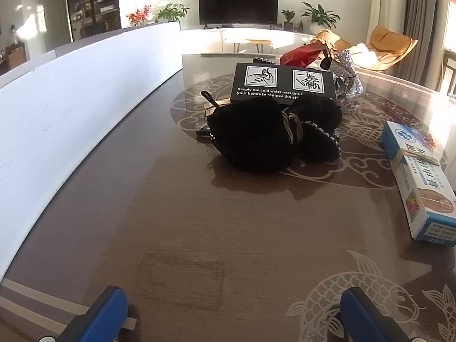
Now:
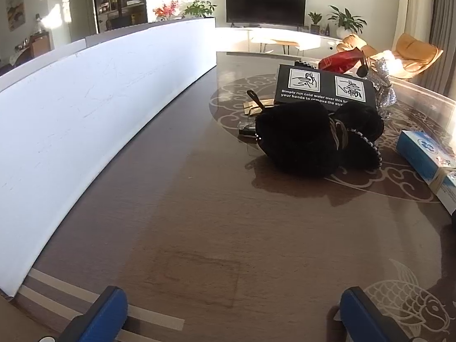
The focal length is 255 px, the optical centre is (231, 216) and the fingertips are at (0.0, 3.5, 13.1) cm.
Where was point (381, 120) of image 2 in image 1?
[339, 110]
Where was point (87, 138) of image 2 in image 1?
[50, 150]
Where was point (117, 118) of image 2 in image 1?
[79, 128]
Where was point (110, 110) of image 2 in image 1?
[72, 121]
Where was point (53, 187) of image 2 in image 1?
[19, 200]
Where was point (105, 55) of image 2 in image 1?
[68, 66]
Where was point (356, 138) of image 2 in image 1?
[311, 130]
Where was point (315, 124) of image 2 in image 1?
[267, 119]
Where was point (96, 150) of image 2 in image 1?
[59, 161]
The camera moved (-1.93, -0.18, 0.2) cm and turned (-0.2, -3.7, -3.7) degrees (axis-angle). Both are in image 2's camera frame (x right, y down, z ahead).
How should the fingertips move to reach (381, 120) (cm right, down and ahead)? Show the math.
In image 1: (339, 110)
Lens distortion: too large to triangulate
Estimated depth ~ 17.4 cm
Right of the camera ~ 12.5 cm
Down from the camera ~ -7.9 cm
From the fingertips = (right, down, depth) - fingertips = (12.5, -7.9, 17.4) - (0.0, 3.5, 13.1) = (12.5, -11.4, 4.3) cm
If I closed now, would that point be between the fingertips? no
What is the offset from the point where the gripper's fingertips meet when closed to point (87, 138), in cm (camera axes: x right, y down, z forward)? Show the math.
In image 1: (50, 150)
Lens distortion: too large to triangulate
Estimated depth ~ 16.2 cm
Right of the camera ~ -10.7 cm
Down from the camera ~ -5.8 cm
From the fingertips = (right, down, depth) - fingertips = (-10.7, -5.8, 16.2) - (0.0, 3.5, 13.1) = (-10.7, -9.3, 3.1) cm
If I closed now, would that point be between the fingertips? no
